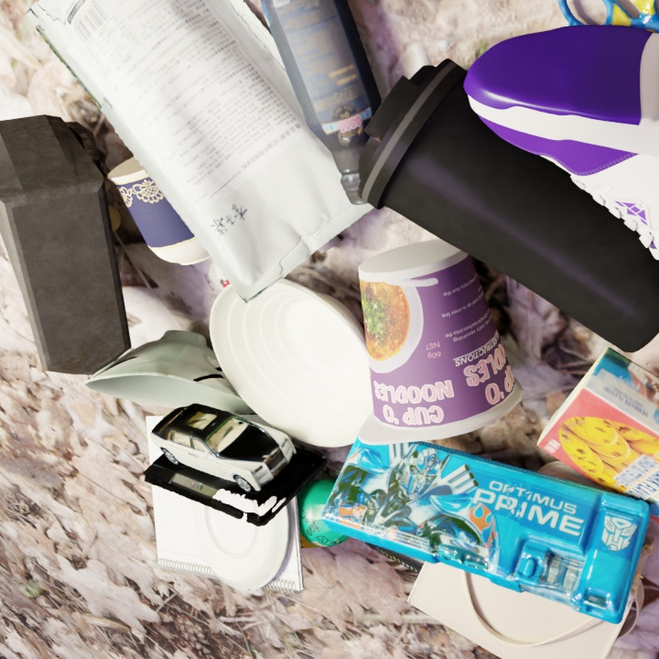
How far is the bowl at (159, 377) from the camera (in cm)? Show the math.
Edge pixels: (86, 385), (241, 397)
Physical size ≈ 15.4 cm
Size in pixels = √((241 − 86)² + (397 − 385)²) = 155 px
Focal length ≈ 840 px
Depth = focal length × physical size ÷ size in pixels = 840 × 15.4 ÷ 155 = 83.5 cm
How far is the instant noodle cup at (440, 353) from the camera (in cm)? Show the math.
Edge pixels: (436, 238), (436, 439)
Physical size ≈ 15.2 cm
Size in pixels = 439 − 238 = 201 px
Depth = focal length × physical size ÷ size in pixels = 840 × 15.2 ÷ 201 = 63.5 cm
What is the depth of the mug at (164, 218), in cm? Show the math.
Edge pixels: (117, 165), (193, 264)
Physical size ≈ 10.6 cm
Size in pixels = √((193 − 117)² + (264 − 165)²) = 125 px
Depth = focal length × physical size ÷ size in pixels = 840 × 10.6 ÷ 125 = 71.2 cm
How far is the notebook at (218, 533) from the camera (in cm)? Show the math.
Edge pixels: (155, 534), (300, 548)
Physical size ≈ 15.6 cm
Size in pixels = √((300 − 155)² + (548 − 534)²) = 146 px
Depth = focal length × physical size ÷ size in pixels = 840 × 15.6 ÷ 146 = 89.8 cm
